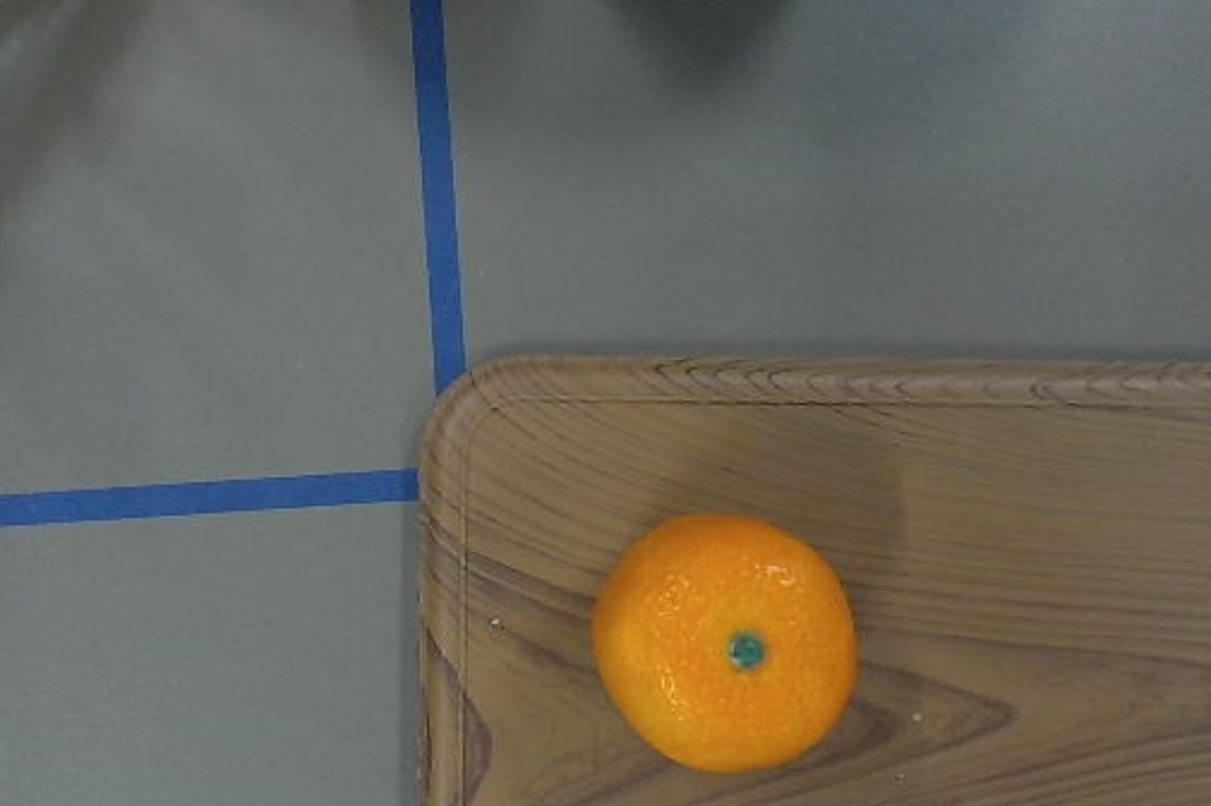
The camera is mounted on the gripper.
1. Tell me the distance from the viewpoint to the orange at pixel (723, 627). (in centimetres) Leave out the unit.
29.1
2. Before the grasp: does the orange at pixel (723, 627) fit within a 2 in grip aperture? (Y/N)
N
